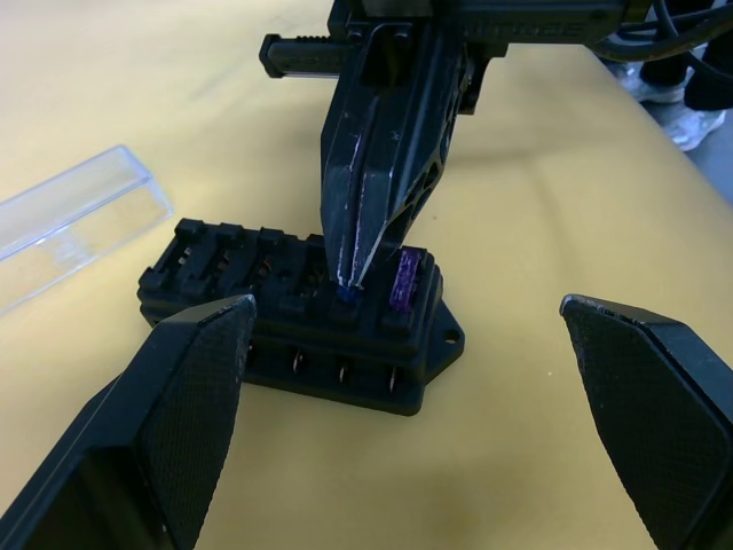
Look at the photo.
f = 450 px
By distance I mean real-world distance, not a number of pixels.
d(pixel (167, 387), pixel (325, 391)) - 0.079 meters
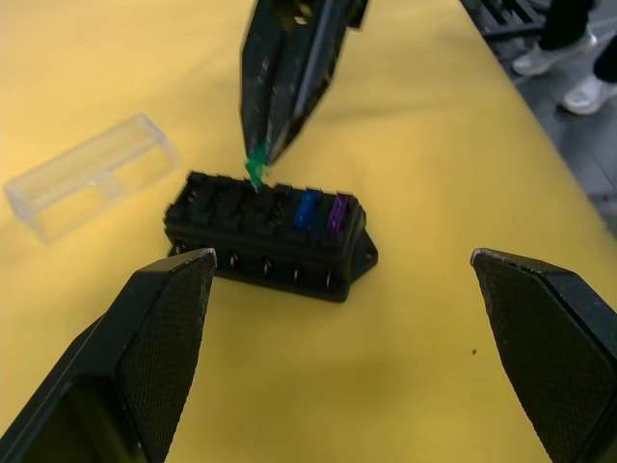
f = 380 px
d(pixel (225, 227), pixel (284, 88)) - 0.067 meters
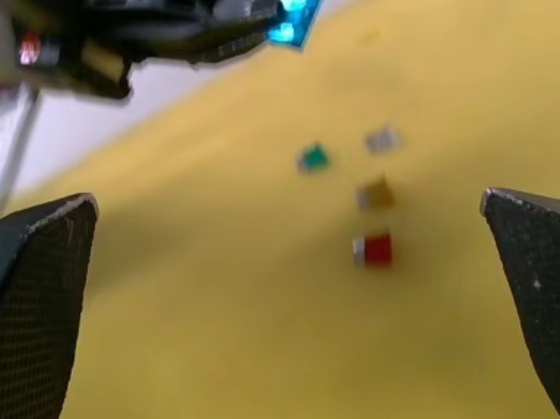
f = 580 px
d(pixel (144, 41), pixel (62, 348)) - 0.130 meters
